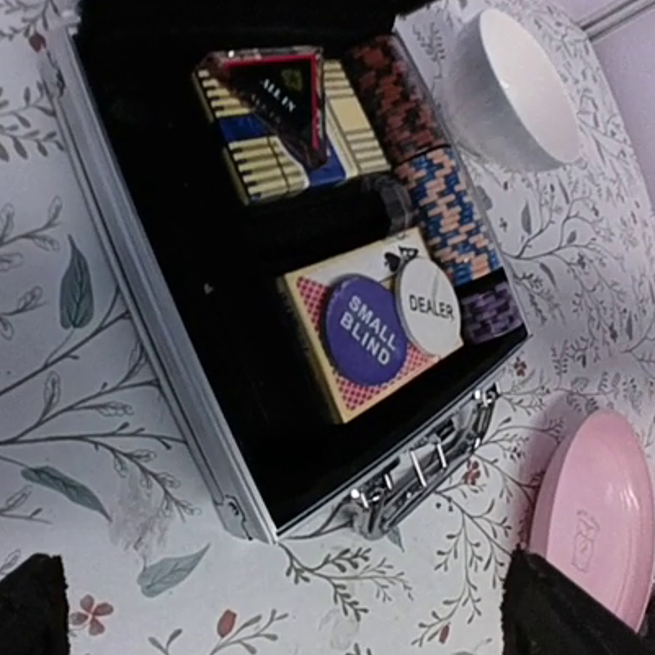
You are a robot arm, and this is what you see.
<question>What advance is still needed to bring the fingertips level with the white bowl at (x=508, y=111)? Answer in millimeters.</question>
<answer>Approx. 253 mm.</answer>
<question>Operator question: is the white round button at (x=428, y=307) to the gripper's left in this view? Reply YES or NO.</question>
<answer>NO</answer>
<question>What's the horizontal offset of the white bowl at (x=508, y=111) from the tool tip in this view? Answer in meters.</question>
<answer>Estimate: 0.130 m right.</answer>
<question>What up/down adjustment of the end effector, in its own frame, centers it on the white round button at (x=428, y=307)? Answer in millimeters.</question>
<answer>You'd move 20 mm down.</answer>
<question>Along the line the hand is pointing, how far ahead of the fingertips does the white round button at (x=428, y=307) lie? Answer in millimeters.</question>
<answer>165 mm ahead.</answer>
